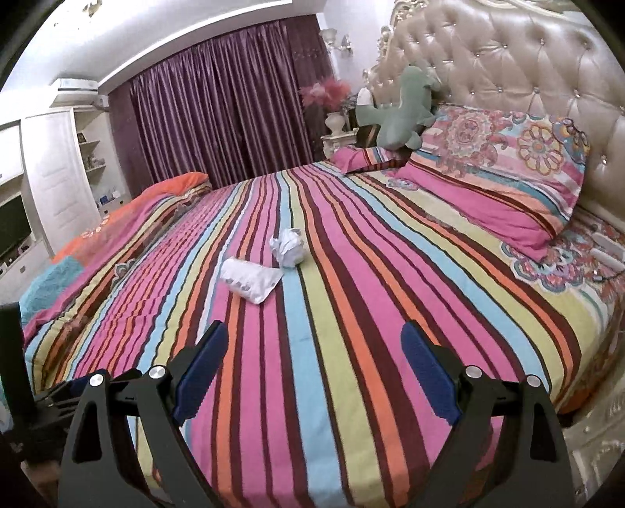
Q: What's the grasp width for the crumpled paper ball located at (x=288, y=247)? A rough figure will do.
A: 61 mm
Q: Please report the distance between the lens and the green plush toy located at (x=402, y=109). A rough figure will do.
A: 784 mm
